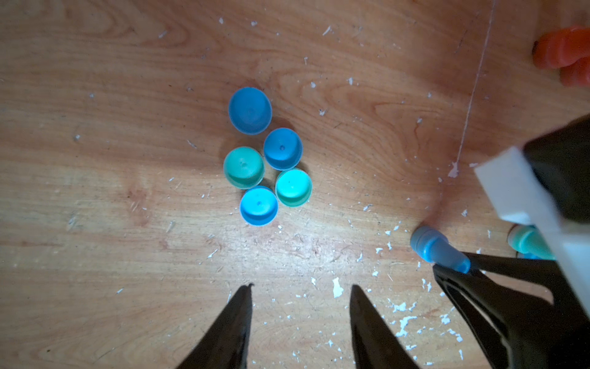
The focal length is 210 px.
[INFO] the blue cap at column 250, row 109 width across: 3 centimeters
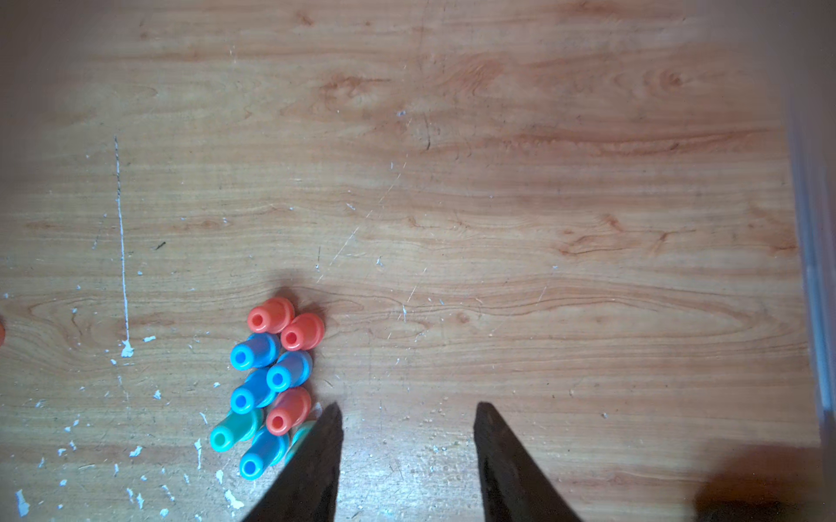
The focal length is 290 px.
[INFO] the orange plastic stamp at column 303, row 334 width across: 3 centimeters
